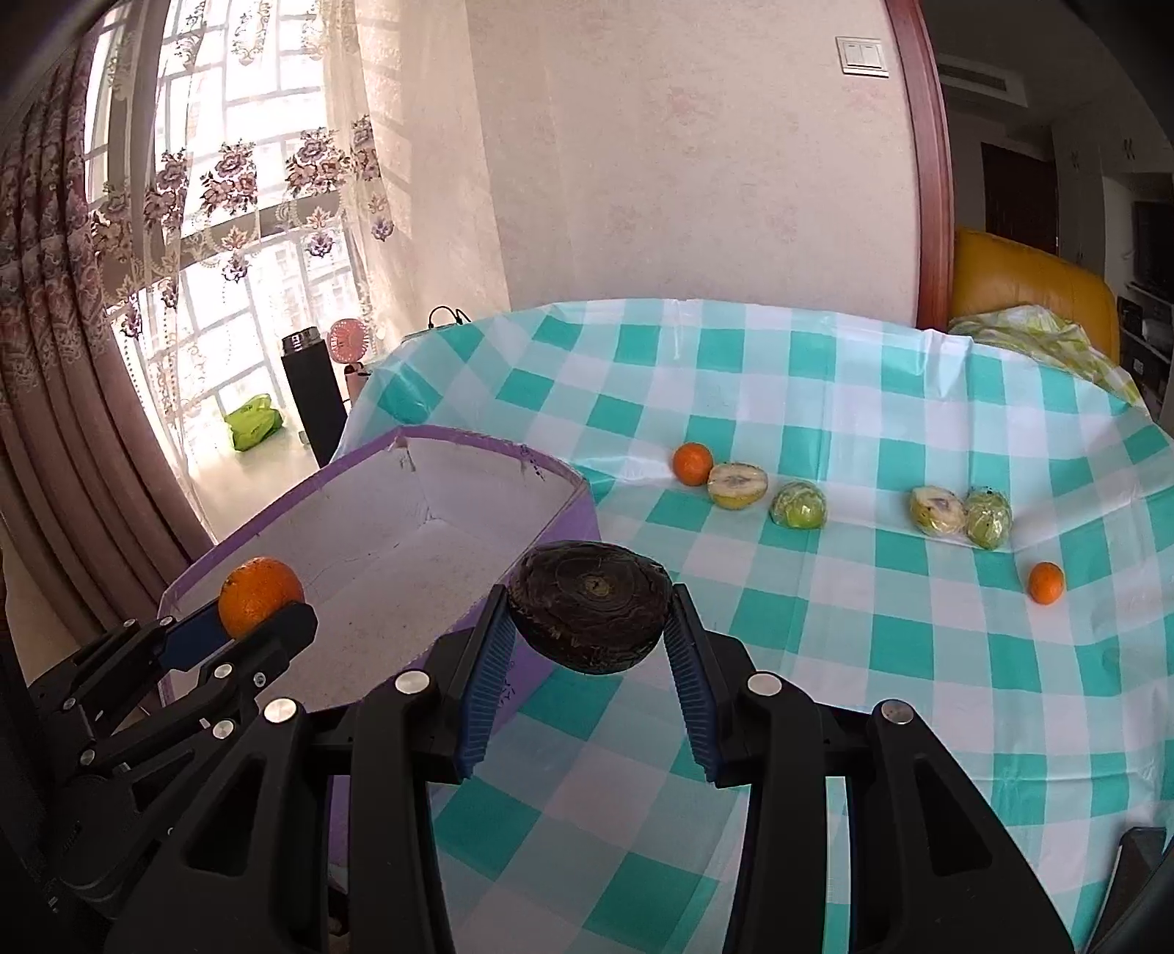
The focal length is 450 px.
The dark wrinkled fruit near (588, 604) measures 4 centimetres across.
Of the teal checked cloth and the dark wrinkled fruit near (588, 604), the one nearer the lens is the dark wrinkled fruit.
